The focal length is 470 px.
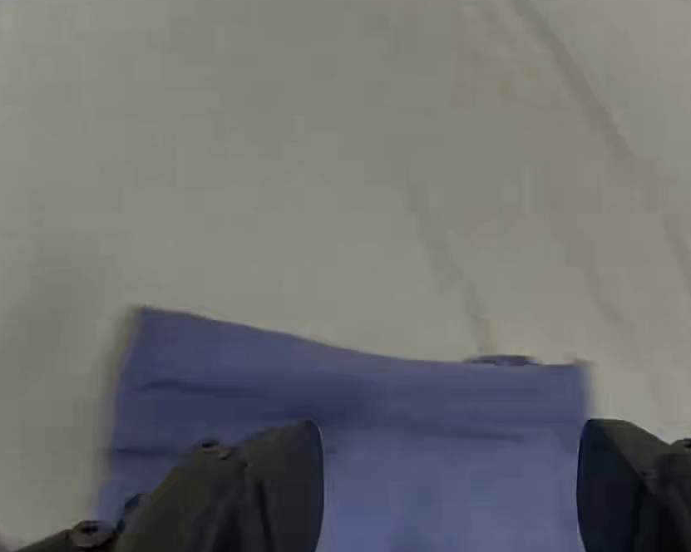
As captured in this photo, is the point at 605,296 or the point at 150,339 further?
the point at 605,296

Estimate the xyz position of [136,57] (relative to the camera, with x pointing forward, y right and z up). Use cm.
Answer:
(29.0, -15.1, 14.3)

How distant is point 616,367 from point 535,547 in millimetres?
132

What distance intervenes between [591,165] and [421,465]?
272 mm

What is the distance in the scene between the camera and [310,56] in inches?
12.59

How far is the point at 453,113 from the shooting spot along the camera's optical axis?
0.328m

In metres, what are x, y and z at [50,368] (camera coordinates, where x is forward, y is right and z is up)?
(0.217, -0.154, -0.051)

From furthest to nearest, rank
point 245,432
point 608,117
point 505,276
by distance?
point 608,117
point 505,276
point 245,432

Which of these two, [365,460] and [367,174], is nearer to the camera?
[365,460]

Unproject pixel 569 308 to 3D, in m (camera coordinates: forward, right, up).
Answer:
(0.287, 0.145, -0.024)

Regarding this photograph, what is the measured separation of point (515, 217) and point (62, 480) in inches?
12.32

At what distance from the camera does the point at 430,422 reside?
0.245m

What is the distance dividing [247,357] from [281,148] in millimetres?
129

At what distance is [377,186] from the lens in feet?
0.957

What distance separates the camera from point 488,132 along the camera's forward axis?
1.079 ft

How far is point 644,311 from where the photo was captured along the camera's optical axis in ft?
0.984

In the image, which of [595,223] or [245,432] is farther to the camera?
[595,223]

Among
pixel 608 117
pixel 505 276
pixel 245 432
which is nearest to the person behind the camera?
pixel 245 432

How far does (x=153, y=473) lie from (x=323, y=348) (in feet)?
0.357

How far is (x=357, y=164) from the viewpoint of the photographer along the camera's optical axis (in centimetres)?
29.4

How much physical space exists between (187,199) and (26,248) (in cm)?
10.0

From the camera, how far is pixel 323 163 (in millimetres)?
290

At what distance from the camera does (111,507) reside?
0.202 meters
